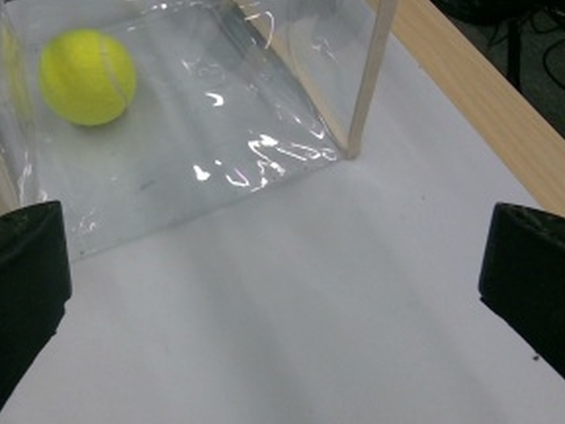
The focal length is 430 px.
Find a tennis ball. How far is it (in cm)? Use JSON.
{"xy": [86, 67], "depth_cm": 28.3}
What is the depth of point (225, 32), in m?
0.389
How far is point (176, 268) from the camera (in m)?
0.279
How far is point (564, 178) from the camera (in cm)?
36.7
